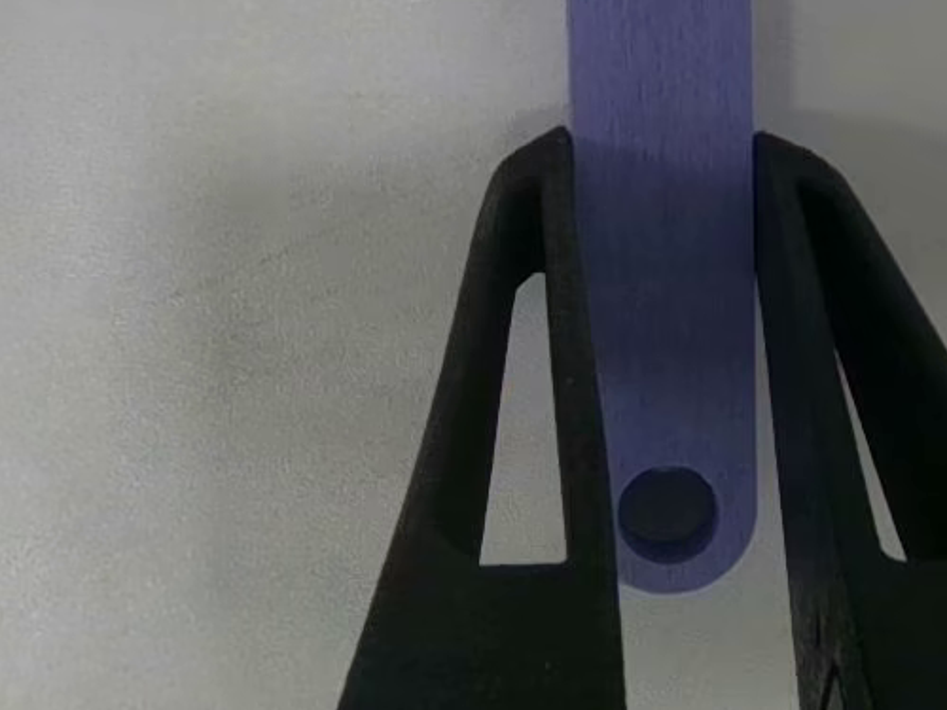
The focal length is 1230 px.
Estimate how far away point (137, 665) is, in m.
0.132
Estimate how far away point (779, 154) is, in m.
0.116
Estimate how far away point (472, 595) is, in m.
0.078
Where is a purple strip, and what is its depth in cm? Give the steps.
Position in the image: (658, 29)
Opposite edges: (575, 147), (753, 145)
Apparent size = √((753 − 575)² + (147 − 145)²) = 178 px
Physical size ≈ 1.7 cm
Depth = focal length × physical size / apparent size = 1230 × 1.7 / 178 = 11.7 cm
